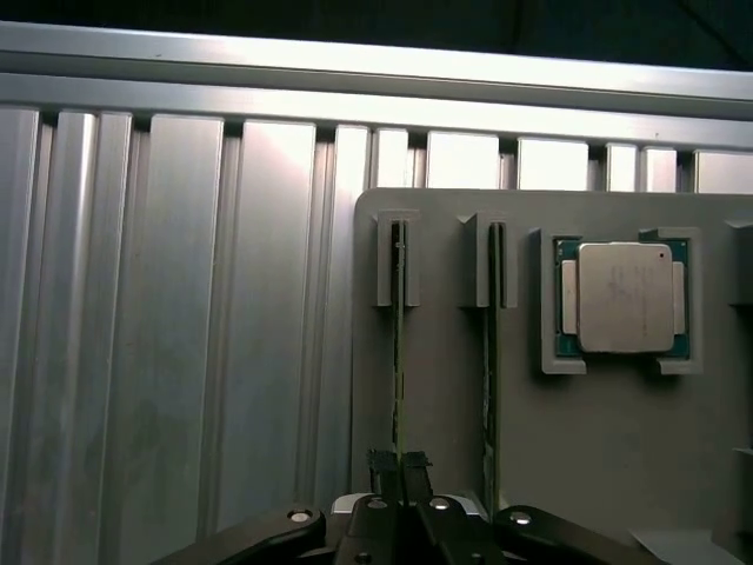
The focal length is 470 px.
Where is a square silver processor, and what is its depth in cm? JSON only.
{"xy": [626, 305], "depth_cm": 17.9}
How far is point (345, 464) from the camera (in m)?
0.192
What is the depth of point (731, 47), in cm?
110.1
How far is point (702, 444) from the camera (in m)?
0.192
